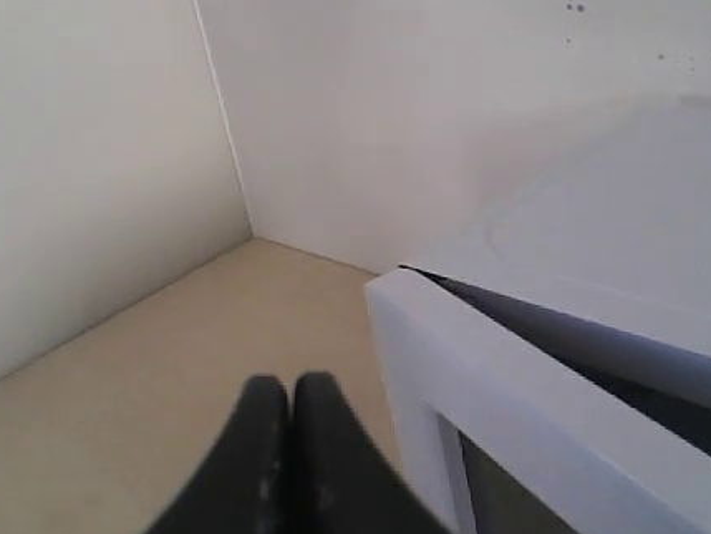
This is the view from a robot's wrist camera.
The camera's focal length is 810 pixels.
Of the surface at (x=188, y=438) and the surface at (x=590, y=161), the camera is farther from the surface at (x=188, y=438).
Seen from the camera, the surface at (x=541, y=90) lies at a depth of 69.9cm.
When the surface at (x=181, y=526) and the surface at (x=91, y=304) are compared by distance to the camera, the closer is the surface at (x=181, y=526).
